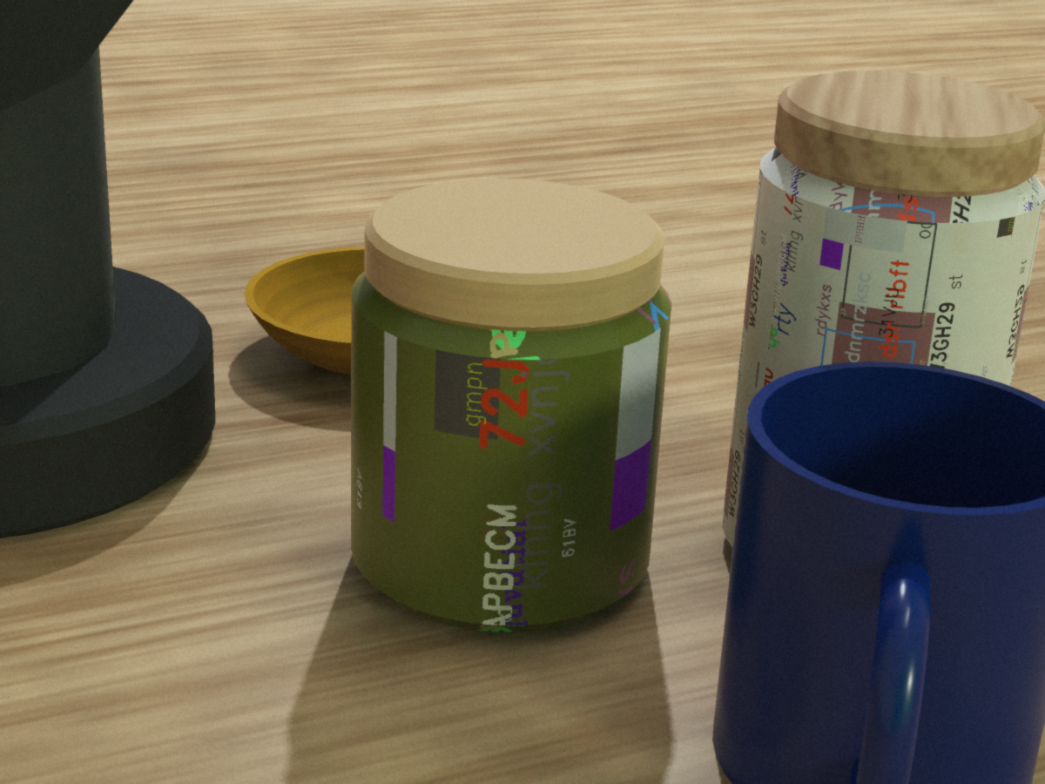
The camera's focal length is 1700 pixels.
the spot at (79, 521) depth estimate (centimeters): 48.9
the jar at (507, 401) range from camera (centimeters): 41.3
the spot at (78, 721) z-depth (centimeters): 40.4
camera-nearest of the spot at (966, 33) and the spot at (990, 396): spot at (990, 396)
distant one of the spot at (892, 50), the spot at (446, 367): spot at (892, 50)
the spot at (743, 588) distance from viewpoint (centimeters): 37.8
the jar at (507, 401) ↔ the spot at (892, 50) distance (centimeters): 73.4
